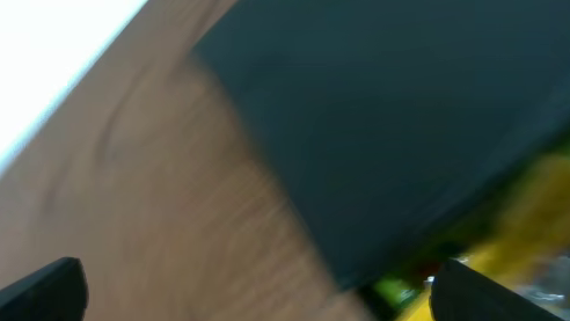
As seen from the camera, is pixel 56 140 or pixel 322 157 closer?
pixel 322 157

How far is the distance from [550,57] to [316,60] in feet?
0.45

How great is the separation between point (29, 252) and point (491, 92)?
0.39 metres

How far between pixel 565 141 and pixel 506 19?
2.54 inches

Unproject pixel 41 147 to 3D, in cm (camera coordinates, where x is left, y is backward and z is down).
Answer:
(25.4, -37.1, -1.3)

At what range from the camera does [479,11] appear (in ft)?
0.67

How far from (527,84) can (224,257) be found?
21.0 centimetres

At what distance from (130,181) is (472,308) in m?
0.30

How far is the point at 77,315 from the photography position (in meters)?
0.09

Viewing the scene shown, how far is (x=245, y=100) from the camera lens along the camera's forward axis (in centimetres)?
29.4

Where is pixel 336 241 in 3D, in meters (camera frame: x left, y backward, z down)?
(-0.023, -0.174, 0.036)

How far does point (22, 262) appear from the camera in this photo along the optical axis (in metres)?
0.34

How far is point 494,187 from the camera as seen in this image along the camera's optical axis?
0.17m

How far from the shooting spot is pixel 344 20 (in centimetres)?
27.6

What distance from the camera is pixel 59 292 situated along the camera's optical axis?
0.08 m

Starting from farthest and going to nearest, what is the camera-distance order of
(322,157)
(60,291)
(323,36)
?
(323,36), (322,157), (60,291)

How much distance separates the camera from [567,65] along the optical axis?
159mm

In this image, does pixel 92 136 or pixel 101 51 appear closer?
pixel 92 136

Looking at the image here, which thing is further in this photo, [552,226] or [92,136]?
[92,136]

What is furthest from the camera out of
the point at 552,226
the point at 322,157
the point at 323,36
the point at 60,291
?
the point at 323,36

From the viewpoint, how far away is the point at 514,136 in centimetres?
15.6

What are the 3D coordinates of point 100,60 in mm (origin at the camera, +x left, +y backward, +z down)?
(191, -371, -103)

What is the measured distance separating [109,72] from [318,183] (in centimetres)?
27.2
